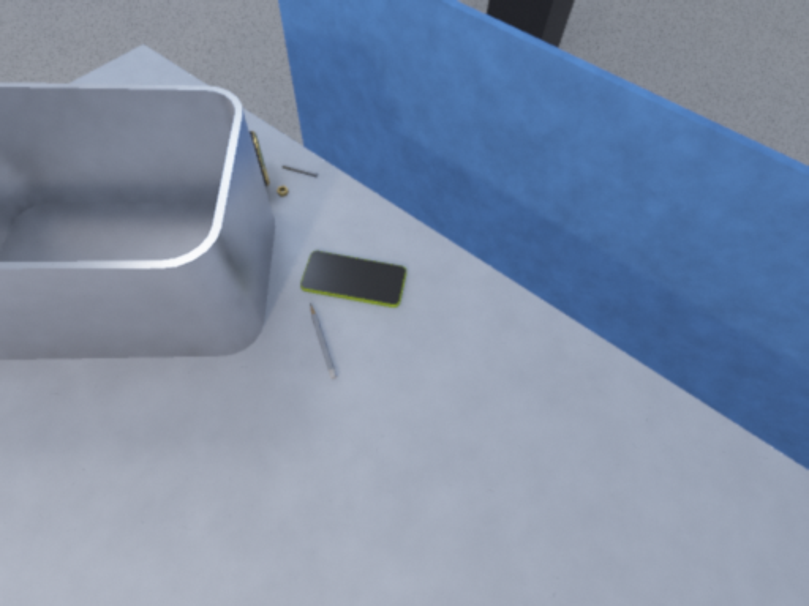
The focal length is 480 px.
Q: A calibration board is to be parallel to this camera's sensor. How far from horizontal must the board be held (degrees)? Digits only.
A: 30
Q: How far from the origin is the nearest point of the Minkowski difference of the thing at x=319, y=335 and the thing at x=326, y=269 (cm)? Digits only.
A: 1.7
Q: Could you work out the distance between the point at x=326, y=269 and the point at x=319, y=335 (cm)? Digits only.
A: 10.7
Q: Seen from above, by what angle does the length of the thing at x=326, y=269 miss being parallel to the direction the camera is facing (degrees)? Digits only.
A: 84
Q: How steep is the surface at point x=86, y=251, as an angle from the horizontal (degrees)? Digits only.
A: 0
